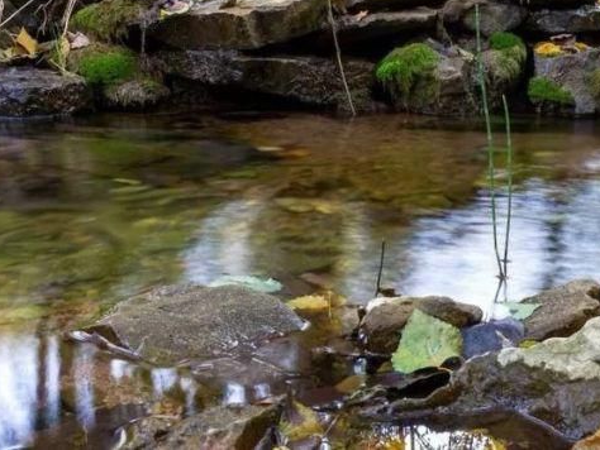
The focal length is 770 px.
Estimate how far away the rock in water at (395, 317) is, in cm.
201.2
